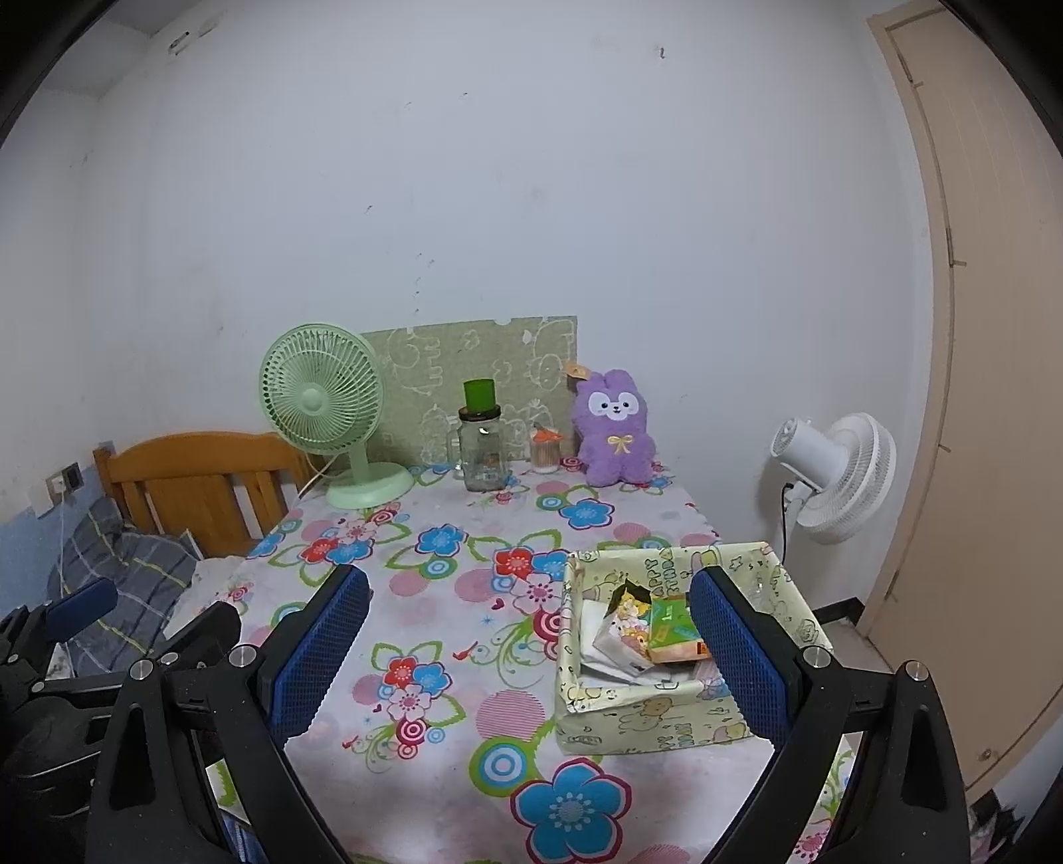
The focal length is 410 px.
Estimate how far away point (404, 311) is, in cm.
74.1
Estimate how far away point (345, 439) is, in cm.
61.5
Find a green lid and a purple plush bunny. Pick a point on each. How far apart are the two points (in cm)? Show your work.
Green lid: at (482, 400), depth: about 67.6 cm
Purple plush bunny: at (618, 448), depth: about 69.3 cm
Gap in the image plane: about 24.5 cm
Depth gap = 69.3 - 67.6 = 1.7 cm
Straight-line distance = sqrt(gap in the image plane^2 + depth gap^2) = sqrt(24.5^2 + 1.7^2) = 24.6 cm
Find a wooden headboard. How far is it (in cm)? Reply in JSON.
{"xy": [186, 475], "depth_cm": 81.3}
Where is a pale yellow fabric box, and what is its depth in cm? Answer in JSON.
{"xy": [596, 721], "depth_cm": 22.4}
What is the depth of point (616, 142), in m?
0.62
